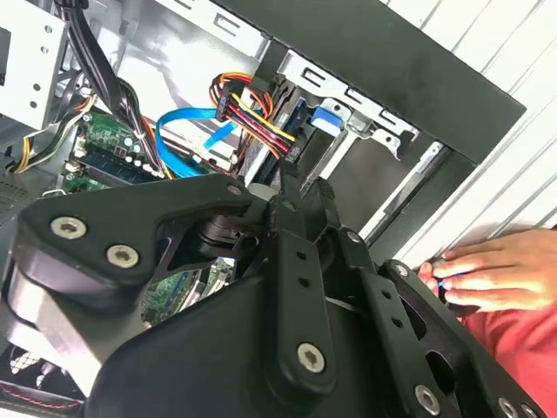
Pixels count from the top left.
Question: Find the real distance, not the image one, between point (394, 54) and point (506, 400). Use cm. A rough figure will do.
Answer: 14 centimetres

Question: Range to point (446, 366)? Use cm. A rough figure will do.
Answer: 9 centimetres

Question: What is the depth value of point (178, 285)? Use cm. A rough figure will do.
Answer: 42 centimetres

Question: From the camera's viewpoint, is point (164, 130) closer in than point (367, 311)? Yes or no?
Answer: no

Question: What's the distance from my viewpoint to point (394, 54)? Use cm. A rough figure will do.
Answer: 16 centimetres

Question: Okay, point (506, 400) versus point (71, 146): which one's closer to the camera?
Answer: point (506, 400)

